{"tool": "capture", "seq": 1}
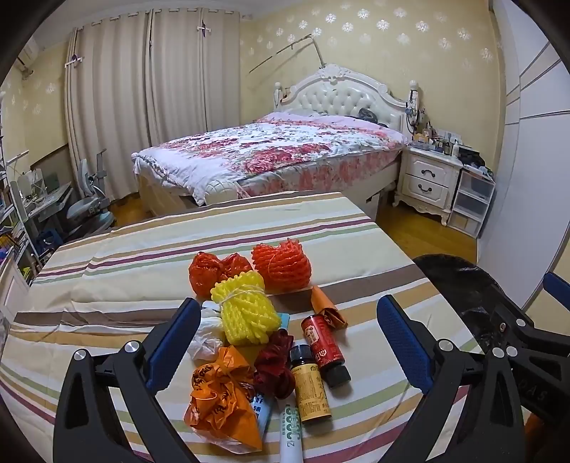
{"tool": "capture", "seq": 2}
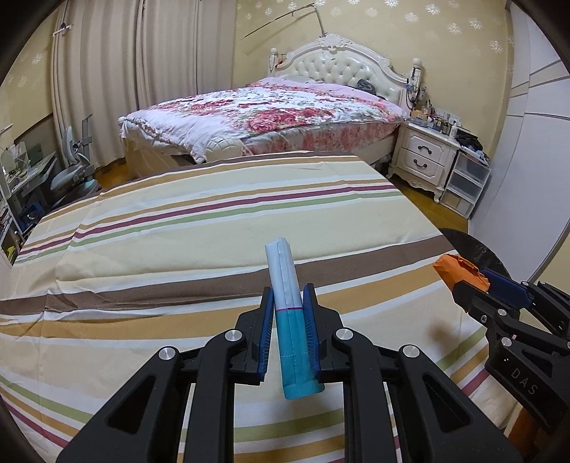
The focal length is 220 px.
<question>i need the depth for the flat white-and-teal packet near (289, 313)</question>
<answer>~111 mm</answer>
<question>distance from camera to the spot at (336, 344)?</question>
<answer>~75 mm</answer>
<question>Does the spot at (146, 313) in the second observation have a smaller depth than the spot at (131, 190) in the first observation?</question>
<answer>yes</answer>
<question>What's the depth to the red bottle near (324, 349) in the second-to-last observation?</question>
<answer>~166 mm</answer>
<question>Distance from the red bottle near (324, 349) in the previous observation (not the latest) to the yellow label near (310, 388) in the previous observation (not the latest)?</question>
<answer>~37 mm</answer>
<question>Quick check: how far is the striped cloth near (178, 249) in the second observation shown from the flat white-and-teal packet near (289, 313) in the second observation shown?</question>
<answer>~163 mm</answer>
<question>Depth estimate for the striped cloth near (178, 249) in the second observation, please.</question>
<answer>~218 mm</answer>
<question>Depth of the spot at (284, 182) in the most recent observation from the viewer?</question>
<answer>~324 mm</answer>
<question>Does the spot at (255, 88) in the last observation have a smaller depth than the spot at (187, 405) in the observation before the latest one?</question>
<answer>no</answer>
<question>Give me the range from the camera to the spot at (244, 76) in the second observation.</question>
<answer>~2543 mm</answer>
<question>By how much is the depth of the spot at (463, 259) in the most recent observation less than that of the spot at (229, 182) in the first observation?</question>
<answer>425 mm</answer>
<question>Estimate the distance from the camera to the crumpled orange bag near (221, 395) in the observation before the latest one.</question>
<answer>~126 mm</answer>
